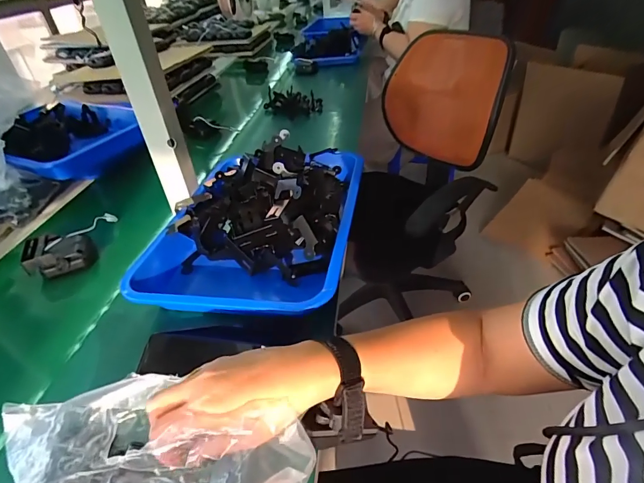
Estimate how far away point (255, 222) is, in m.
0.488
